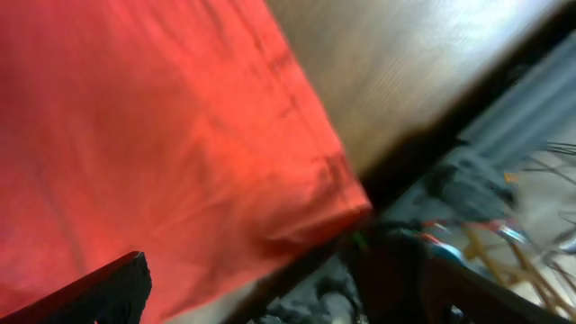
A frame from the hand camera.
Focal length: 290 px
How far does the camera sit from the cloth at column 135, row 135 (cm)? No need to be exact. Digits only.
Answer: 18
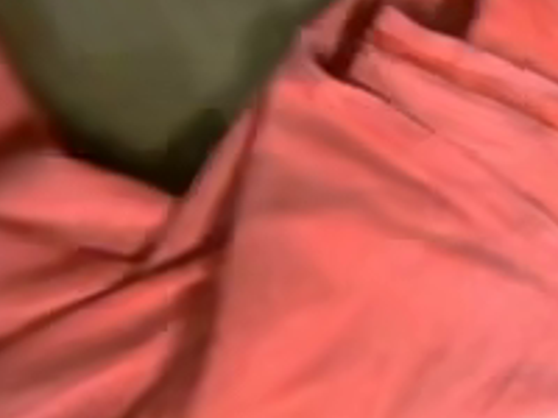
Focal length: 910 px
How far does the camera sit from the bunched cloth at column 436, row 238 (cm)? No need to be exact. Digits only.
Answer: 28
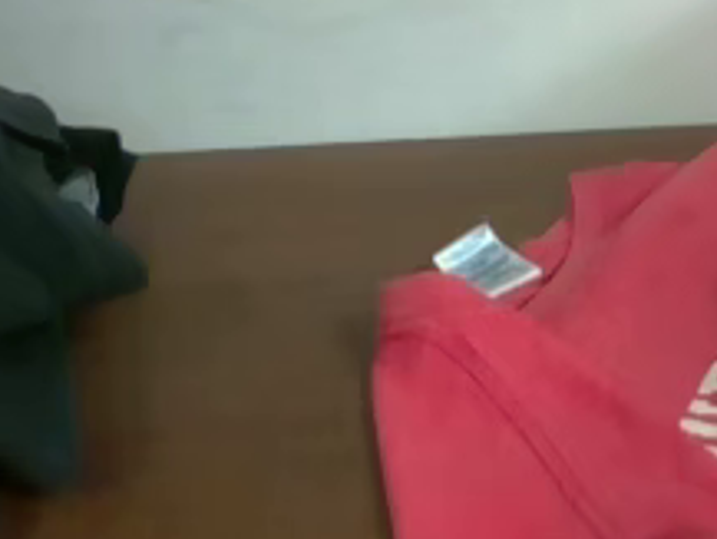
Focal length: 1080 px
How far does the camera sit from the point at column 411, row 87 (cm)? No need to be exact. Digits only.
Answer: 61
